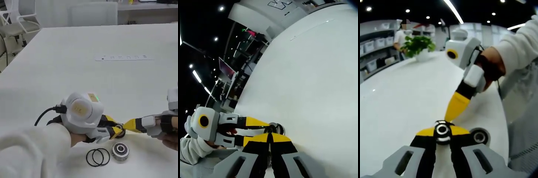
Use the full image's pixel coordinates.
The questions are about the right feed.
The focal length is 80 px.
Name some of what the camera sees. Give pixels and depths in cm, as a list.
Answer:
- wheel [443, 130]: 11.7 cm

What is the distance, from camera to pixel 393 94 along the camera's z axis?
0.25 m

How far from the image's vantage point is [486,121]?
0.480ft

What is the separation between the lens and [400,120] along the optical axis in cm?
15.2

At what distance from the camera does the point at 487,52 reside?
0.13 meters

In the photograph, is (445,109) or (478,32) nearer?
(445,109)

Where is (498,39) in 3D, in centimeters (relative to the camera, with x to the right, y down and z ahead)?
(311.8, -302.2, 338.6)

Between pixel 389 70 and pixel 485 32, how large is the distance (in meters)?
5.25

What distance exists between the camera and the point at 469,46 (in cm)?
12.8

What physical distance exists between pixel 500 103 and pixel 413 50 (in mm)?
771

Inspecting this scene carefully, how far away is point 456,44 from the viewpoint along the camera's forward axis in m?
0.14

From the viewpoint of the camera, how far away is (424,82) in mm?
319

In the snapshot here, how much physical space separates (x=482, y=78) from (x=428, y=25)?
477.5 cm

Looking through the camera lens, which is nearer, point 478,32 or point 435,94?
point 435,94

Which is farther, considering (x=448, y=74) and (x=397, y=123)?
(x=448, y=74)

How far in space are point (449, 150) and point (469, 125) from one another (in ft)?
0.21

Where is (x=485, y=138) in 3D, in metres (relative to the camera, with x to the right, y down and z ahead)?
(0.060, 0.077, 0.098)

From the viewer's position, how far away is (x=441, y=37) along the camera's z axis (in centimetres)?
425.2
